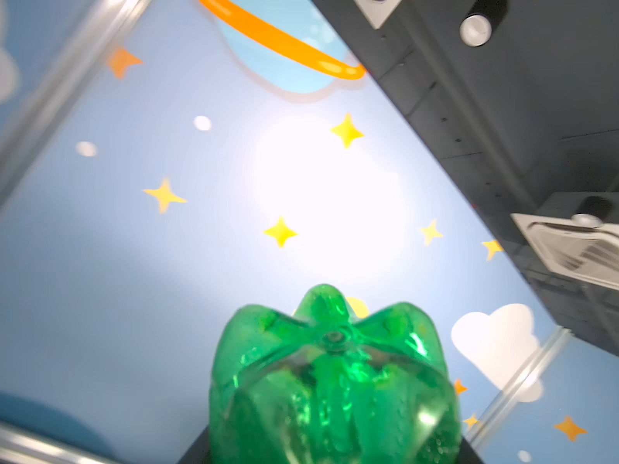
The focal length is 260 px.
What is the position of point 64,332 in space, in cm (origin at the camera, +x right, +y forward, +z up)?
(-39.9, 44.1, -15.4)

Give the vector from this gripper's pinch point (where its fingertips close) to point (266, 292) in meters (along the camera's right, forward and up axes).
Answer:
(-0.086, 0.409, -0.056)

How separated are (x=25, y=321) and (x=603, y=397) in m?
1.22

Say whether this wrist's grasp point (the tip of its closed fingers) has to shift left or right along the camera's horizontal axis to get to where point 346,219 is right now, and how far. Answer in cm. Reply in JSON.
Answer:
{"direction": "right", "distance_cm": 6.8}

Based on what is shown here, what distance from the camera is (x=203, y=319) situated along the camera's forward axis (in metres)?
0.49

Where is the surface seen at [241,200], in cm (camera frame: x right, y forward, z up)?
(-11.5, 45.9, 4.8)

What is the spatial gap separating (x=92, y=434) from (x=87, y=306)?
0.24m

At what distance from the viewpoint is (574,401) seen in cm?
62.0

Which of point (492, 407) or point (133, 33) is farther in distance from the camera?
point (492, 407)

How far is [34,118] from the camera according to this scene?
0.38m

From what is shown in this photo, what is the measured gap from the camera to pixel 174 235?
44.8 cm

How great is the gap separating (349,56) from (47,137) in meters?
0.46

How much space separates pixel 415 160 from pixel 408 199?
0.07 meters

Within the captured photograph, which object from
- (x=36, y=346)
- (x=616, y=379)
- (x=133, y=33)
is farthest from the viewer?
(x=616, y=379)

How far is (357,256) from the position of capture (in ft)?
1.73

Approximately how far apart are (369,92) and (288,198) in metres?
0.23

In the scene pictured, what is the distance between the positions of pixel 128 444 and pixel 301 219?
526 mm

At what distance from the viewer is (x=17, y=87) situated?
1.201 feet

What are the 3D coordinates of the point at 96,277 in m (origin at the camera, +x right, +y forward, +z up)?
(-0.340, 0.435, -0.068)

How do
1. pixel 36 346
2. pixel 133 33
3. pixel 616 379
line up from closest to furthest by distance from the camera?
pixel 133 33 < pixel 36 346 < pixel 616 379

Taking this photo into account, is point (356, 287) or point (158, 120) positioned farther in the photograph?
point (356, 287)

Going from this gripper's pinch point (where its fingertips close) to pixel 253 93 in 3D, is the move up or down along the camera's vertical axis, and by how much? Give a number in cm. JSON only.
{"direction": "up", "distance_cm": 26.1}

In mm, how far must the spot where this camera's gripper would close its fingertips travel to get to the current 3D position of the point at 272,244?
402

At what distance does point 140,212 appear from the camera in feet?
1.42

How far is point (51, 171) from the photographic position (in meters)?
0.40

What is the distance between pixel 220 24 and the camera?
40.6 cm

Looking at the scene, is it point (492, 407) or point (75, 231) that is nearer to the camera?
point (75, 231)
